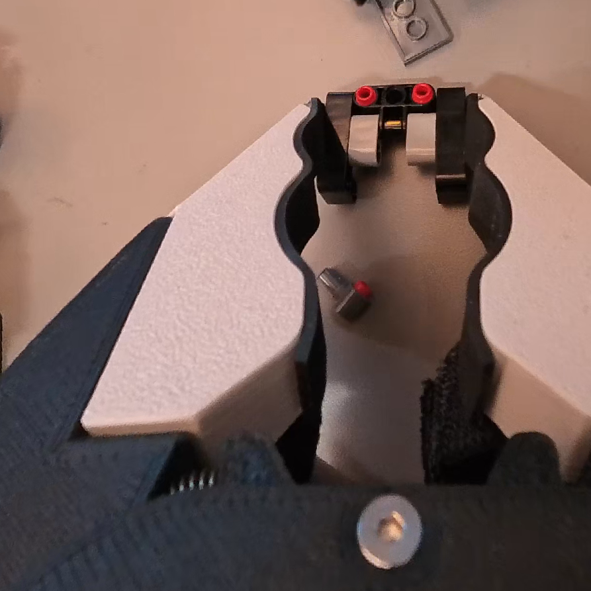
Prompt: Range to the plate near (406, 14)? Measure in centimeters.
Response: Approximately 14.0 cm.

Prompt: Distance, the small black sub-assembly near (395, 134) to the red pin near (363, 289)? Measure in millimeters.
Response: About 45 mm, straight-line.

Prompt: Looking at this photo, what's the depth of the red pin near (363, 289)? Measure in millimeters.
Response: Close to 148 mm.

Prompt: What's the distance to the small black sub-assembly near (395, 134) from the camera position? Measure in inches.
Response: Around 5.7 in.

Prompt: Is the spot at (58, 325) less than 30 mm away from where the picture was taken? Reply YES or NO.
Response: NO.

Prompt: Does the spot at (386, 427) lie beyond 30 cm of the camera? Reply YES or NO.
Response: NO.

